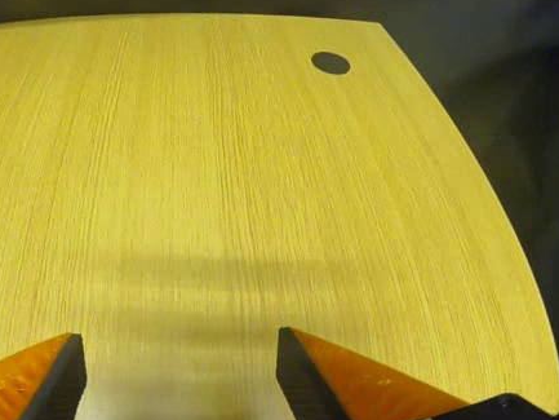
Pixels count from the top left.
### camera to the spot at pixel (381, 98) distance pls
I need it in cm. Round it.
50 cm.

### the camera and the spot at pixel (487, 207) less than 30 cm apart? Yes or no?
No.

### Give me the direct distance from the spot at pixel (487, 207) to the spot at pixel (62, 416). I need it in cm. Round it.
44 cm.

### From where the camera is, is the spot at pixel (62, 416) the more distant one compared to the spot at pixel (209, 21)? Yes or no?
No.

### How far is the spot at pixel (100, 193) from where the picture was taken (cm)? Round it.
34 cm.

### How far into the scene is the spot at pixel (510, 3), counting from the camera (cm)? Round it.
56 cm.

